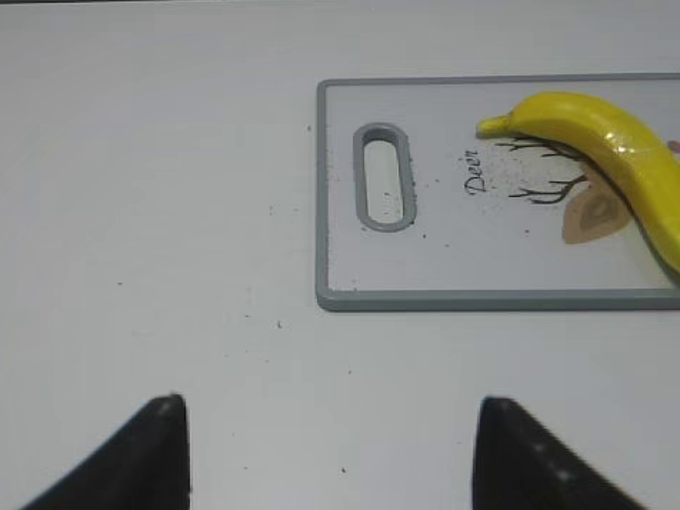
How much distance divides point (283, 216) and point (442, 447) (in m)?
0.191

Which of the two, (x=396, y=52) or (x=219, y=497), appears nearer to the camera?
(x=219, y=497)

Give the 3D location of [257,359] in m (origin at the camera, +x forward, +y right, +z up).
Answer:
(0.401, -0.047, -0.060)

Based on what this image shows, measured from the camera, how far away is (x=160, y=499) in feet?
0.336

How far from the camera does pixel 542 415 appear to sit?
380 mm

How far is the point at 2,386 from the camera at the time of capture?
0.390 m

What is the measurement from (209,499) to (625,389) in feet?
0.755

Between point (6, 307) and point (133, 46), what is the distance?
0.928ft

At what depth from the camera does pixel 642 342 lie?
1.346 ft

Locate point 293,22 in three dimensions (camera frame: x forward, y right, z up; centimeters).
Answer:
(63.2, -4.2, 20.9)

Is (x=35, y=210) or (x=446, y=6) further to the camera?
(x=446, y=6)

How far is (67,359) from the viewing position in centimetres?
40.2

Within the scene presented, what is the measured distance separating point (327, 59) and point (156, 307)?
279 millimetres

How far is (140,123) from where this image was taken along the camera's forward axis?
21.29 inches

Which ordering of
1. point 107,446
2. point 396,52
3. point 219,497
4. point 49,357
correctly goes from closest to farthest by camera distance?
point 107,446 < point 219,497 < point 49,357 < point 396,52

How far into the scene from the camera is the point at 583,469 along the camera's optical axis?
95 millimetres

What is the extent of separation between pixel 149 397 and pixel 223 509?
0.078 metres

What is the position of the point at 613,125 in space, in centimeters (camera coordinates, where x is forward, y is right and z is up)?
(47.7, 18.2, 8.7)

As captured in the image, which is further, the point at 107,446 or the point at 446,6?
the point at 446,6

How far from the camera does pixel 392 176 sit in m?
0.498

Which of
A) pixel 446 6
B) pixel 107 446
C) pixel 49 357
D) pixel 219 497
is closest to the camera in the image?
pixel 107 446

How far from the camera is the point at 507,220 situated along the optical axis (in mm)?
465

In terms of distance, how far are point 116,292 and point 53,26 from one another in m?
0.324
